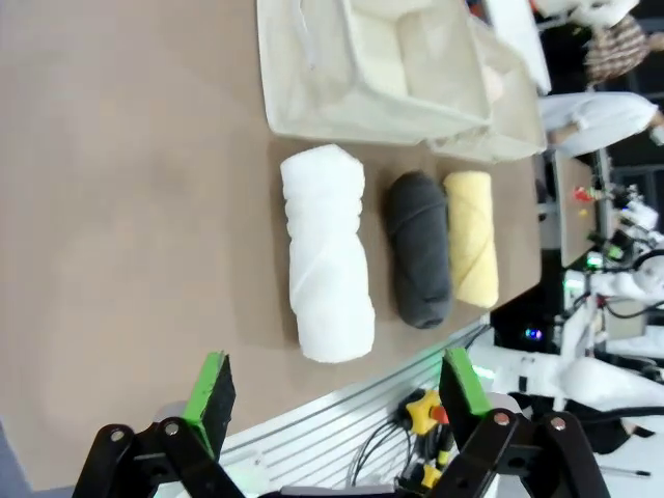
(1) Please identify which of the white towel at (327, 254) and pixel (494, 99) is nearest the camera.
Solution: the white towel at (327, 254)
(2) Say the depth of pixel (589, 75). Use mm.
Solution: 2226 mm
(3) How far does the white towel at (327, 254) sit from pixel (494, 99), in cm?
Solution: 60.1 cm
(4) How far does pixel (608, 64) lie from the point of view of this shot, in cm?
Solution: 210.4 cm
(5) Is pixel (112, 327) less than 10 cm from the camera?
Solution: no
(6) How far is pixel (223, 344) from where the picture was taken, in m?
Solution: 0.352 m
